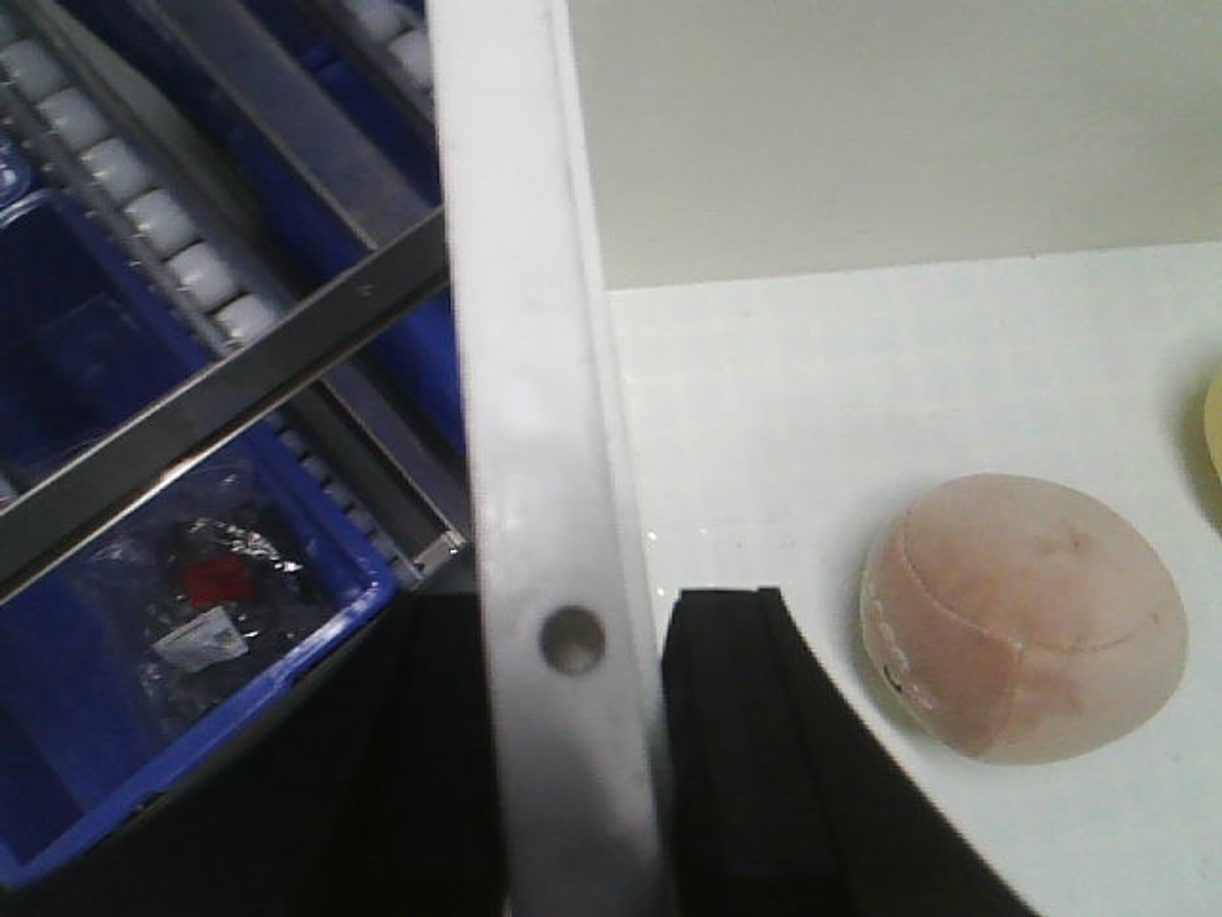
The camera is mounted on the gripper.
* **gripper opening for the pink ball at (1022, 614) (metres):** 0.080
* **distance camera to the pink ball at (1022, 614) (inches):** 9.6
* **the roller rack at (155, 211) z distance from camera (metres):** 0.486
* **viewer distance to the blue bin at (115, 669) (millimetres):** 854
